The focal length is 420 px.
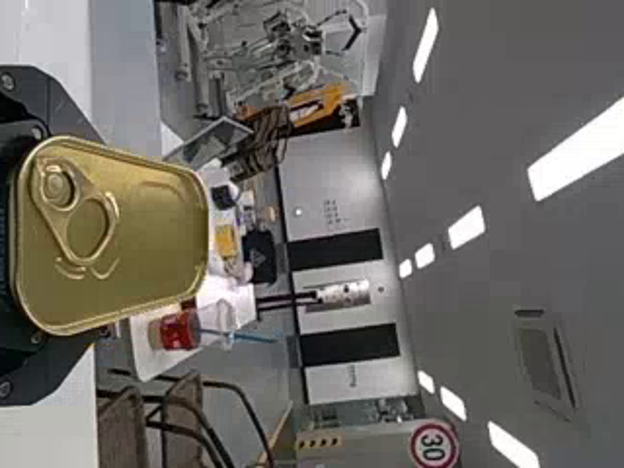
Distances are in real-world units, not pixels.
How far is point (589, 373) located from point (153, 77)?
3.441 metres

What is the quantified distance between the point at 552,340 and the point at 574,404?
0.469 metres

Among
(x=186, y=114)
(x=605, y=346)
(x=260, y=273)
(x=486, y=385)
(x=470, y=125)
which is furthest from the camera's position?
(x=486, y=385)

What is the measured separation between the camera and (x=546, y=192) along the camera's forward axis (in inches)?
125.68

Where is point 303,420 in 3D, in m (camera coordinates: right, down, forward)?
(-0.195, 3.771, 8.562)

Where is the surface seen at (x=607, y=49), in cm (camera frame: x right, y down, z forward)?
(164.3, -103.2, 245.5)

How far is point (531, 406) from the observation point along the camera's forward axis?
3.963m

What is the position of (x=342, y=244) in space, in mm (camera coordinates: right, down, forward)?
(579, 212, 8499)

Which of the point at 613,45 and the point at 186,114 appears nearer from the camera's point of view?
the point at 613,45

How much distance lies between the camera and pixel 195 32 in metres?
3.999

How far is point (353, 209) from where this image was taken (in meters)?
8.404

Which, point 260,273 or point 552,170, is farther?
point 552,170

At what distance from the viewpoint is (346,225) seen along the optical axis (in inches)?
331.10

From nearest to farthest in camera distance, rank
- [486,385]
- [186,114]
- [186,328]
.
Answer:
[186,328] < [186,114] < [486,385]

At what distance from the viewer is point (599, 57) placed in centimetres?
252.0

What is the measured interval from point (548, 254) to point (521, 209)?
496 mm

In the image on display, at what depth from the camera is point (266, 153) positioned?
13.955ft

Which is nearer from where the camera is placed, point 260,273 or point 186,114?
point 260,273

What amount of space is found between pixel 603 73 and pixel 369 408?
7.588m

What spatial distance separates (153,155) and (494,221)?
4.194 meters

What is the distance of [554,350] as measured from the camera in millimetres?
3412

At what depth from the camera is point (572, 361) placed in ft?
10.464

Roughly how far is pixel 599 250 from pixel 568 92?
103.5 cm
